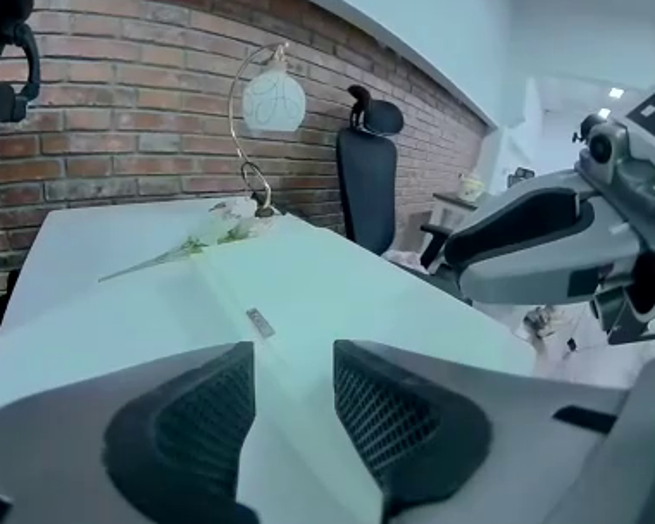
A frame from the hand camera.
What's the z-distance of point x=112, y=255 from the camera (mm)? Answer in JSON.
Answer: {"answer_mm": 338}
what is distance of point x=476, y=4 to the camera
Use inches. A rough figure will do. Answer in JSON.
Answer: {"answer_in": 45}
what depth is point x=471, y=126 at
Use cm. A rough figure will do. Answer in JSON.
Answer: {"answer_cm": 202}
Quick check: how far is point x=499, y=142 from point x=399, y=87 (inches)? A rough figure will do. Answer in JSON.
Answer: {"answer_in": 77}
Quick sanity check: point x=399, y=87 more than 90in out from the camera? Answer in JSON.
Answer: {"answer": false}
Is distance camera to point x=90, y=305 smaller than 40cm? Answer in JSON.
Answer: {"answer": true}
